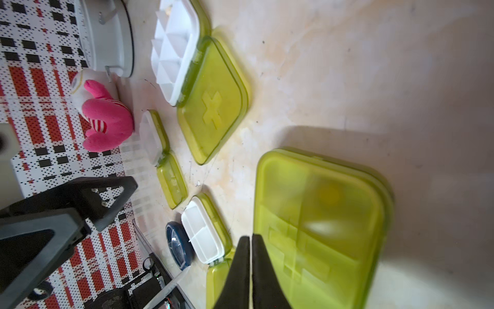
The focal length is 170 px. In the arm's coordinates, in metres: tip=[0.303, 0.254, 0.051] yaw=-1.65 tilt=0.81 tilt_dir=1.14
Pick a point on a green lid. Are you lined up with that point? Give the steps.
Green lid: at (323, 205)
Where the gripper would land, going straight down: (271, 232)
Error right in the image ≈ 0.030 m
Error up in the image ≈ 0.028 m
Image right, in the arm's axes = (cos(yaw), sin(yaw)) = (cos(-1.65), sin(-1.65)) = (-0.079, -0.997)
Image up, in the arm's axes = (-sin(yaw), cos(yaw)) = (0.997, -0.079)
Move = error right × image right + error up × image up = 0.030 × (-0.079, -0.997) + 0.028 × (0.997, -0.079) = (0.026, -0.032) m
Goal = tip + move = (0.303, 0.254) + (0.026, -0.032) = (0.329, 0.222) m
Length of the move = √(0.026² + (-0.032)²) = 0.041 m
Lined up (within 0.02 m)? 0.041 ≥ 0.02, so no
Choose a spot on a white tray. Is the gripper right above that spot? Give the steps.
White tray: at (175, 40)
Where the gripper would land, going straight down: (271, 232)
Error right in the image ≈ -0.108 m
Error up in the image ≈ 0.127 m
Image right, in the arm's axes = (cos(yaw), sin(yaw)) = (cos(-1.65), sin(-1.65)) = (-0.079, -0.997)
Image up, in the arm's axes = (-sin(yaw), cos(yaw)) = (0.997, -0.079)
Move = error right × image right + error up × image up = -0.108 × (-0.079, -0.997) + 0.127 × (0.997, -0.079) = (0.135, 0.098) m
Goal = tip + move = (0.303, 0.254) + (0.135, 0.098) = (0.438, 0.352) m
Length of the move = √(0.135² + 0.098²) = 0.167 m
Lined up (within 0.02 m)? 0.167 ≥ 0.02, so no
